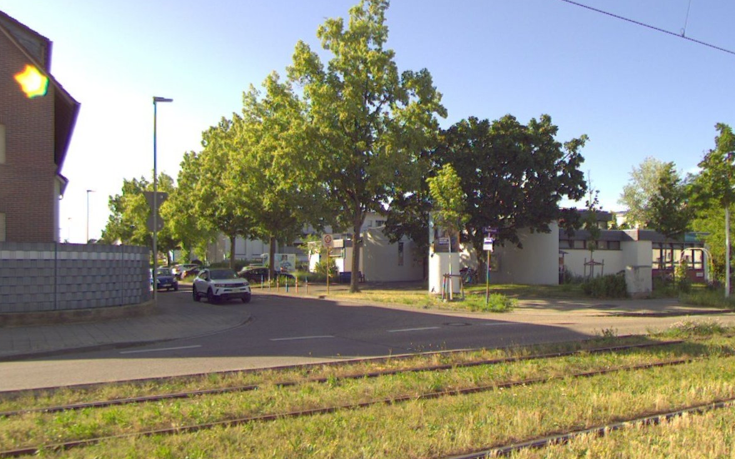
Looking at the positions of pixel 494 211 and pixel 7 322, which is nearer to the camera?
pixel 7 322

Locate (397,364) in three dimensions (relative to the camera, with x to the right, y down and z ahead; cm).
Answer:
(45, 193, 912)

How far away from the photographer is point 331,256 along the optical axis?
208ft

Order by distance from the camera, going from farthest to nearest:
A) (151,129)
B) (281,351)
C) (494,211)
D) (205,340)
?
(494,211) > (151,129) > (205,340) > (281,351)

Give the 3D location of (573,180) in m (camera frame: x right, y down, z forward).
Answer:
(11.52, -2.64, 34.62)

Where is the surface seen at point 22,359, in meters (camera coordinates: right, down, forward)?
(-6.07, 2.19, 10.74)

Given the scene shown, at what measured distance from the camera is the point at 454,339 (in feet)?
40.5

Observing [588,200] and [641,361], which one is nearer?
[641,361]

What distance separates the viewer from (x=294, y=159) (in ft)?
89.8

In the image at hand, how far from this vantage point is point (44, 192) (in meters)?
20.2

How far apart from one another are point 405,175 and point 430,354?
61.9 feet

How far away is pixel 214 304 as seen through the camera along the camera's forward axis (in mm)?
23338

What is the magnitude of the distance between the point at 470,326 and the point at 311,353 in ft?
17.9

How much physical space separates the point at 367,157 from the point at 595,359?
24.3m

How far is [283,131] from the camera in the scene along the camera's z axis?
26938 millimetres

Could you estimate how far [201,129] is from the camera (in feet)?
166

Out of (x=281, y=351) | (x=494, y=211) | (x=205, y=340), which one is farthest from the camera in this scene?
(x=494, y=211)

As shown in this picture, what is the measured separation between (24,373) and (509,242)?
3236 cm

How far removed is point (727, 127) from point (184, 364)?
22967 mm

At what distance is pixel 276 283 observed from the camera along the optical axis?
41935 mm

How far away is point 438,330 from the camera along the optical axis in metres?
14.0

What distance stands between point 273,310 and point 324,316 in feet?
12.5

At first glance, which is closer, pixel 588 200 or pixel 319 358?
pixel 319 358
